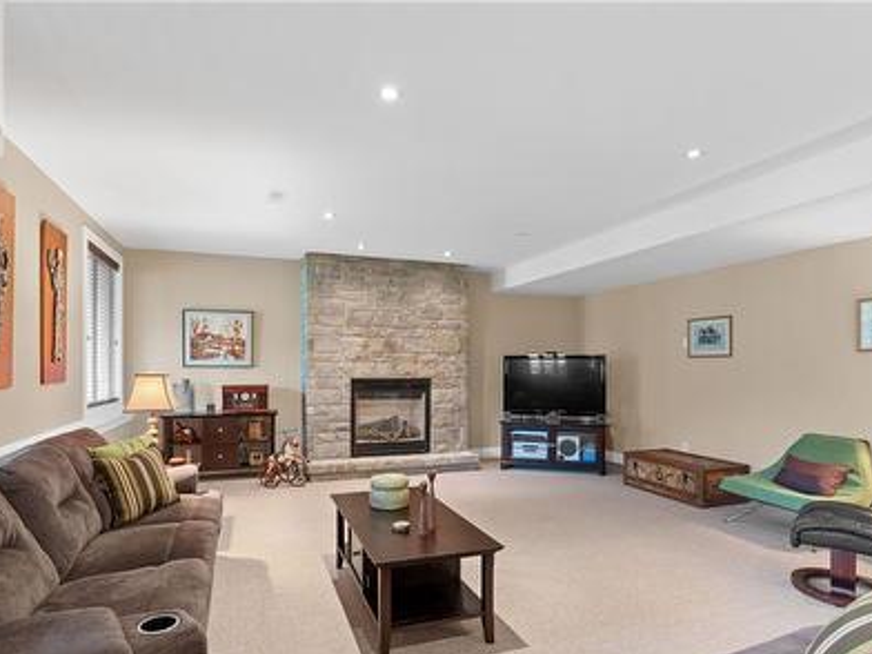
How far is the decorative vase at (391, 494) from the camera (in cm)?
318.8
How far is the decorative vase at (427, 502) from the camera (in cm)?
281.4
